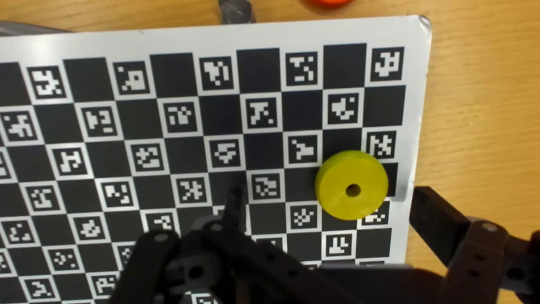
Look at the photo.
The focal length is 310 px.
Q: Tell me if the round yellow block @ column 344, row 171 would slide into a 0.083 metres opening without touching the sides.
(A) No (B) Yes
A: B
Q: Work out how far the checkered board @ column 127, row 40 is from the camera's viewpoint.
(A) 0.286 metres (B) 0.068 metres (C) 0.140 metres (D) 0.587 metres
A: C
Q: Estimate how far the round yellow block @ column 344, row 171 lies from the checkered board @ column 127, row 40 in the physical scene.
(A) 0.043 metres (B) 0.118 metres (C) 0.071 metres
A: B
